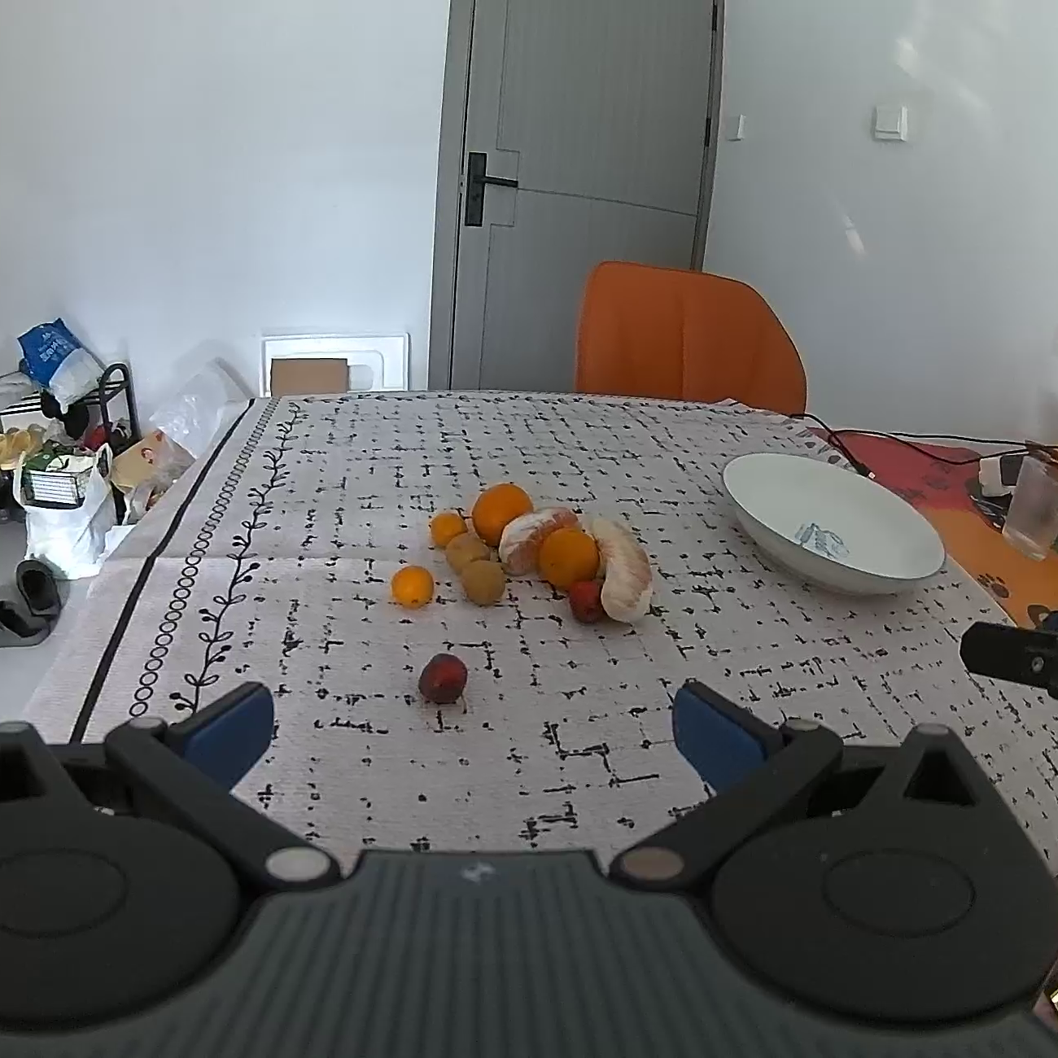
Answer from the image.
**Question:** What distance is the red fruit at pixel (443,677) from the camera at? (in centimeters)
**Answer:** 28.2 cm

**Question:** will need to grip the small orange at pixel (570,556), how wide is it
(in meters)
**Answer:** 0.037 m

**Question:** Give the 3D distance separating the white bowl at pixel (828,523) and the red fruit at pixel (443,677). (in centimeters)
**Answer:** 38.9 cm

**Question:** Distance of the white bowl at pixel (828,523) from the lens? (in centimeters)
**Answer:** 47.4 cm

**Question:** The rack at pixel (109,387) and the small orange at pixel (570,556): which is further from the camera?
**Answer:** the rack

